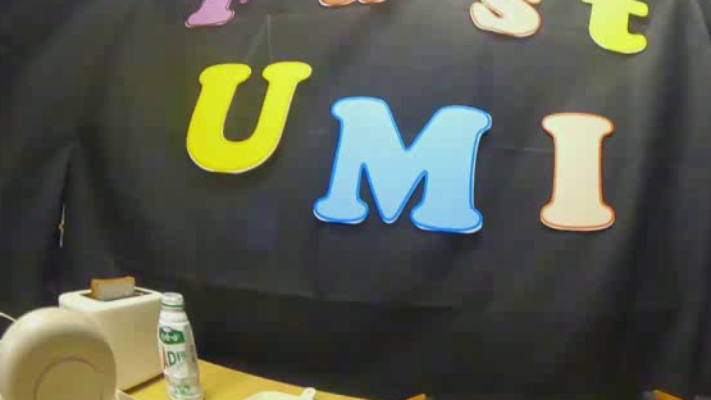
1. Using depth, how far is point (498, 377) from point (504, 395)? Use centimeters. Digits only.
4.8
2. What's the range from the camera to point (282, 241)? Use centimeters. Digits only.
89.0
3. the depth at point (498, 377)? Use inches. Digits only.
29.4
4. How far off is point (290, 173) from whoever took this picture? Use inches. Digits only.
36.2
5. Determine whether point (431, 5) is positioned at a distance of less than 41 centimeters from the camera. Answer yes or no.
No.
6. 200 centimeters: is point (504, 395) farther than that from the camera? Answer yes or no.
No.
